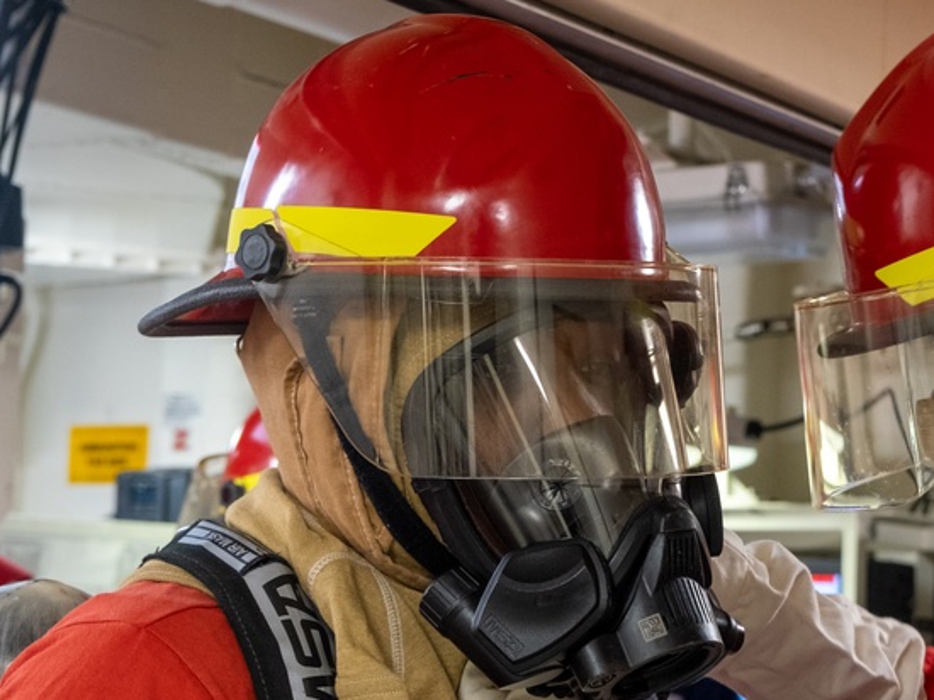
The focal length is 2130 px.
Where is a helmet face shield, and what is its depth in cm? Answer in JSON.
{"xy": [513, 366], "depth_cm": 115.6}
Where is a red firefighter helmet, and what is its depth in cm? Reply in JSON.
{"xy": [437, 162], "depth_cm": 116.1}
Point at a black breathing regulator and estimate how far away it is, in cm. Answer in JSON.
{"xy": [593, 607], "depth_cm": 111.7}
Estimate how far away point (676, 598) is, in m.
1.143
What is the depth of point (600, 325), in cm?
119.3
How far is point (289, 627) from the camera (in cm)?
111.6
